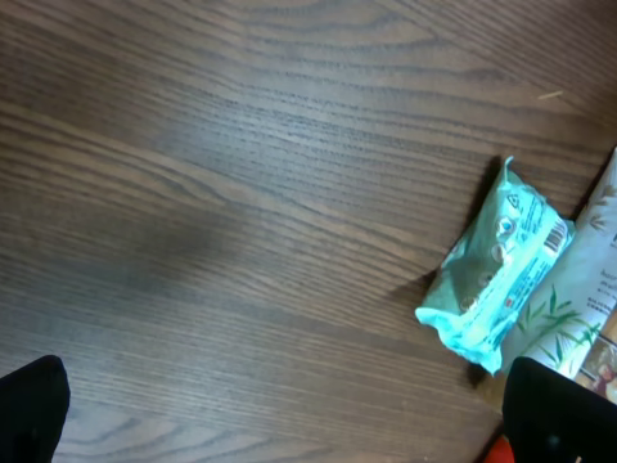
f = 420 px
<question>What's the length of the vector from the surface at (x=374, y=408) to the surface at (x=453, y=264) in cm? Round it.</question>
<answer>~12 cm.</answer>
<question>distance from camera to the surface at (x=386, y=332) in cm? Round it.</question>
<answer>~30 cm.</answer>
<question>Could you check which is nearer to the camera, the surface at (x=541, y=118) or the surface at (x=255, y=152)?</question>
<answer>The surface at (x=255, y=152).</answer>
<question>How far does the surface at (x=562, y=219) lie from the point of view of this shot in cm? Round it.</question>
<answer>~30 cm.</answer>
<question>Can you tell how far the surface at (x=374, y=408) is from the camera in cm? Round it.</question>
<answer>~31 cm.</answer>
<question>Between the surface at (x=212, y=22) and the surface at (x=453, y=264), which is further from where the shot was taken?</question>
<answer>The surface at (x=453, y=264).</answer>
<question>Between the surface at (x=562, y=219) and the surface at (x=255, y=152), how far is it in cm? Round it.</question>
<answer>~21 cm.</answer>
